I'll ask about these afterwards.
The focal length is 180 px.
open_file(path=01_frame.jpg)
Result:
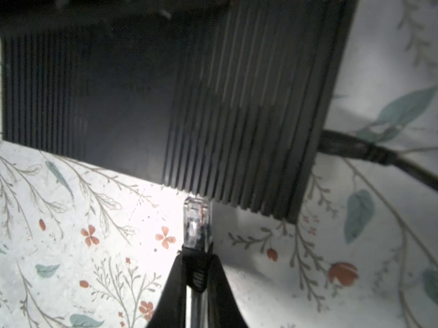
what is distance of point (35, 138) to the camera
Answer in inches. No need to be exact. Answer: 3 inches
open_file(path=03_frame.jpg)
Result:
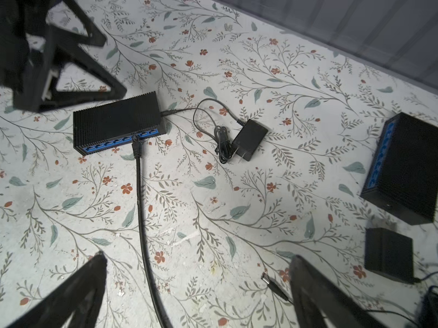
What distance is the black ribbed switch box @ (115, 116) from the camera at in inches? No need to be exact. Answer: 11 inches
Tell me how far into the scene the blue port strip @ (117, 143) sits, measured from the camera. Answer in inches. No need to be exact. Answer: 11 inches
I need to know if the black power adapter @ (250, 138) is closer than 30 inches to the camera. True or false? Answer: True
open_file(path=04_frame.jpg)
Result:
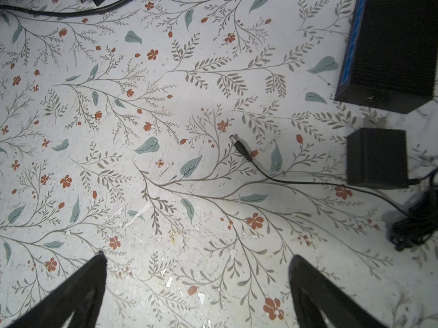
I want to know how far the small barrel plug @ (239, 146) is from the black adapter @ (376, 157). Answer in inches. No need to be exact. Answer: 5 inches
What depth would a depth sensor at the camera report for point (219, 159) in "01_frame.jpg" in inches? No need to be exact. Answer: 3 inches
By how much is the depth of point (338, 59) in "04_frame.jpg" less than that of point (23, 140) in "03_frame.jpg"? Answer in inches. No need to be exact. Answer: 2 inches
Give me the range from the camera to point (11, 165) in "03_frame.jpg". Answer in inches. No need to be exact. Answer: 10 inches
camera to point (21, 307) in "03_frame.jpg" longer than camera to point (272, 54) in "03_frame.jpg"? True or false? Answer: False
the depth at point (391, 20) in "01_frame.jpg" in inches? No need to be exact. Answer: 3 inches
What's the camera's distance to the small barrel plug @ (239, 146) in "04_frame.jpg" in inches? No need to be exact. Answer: 8 inches
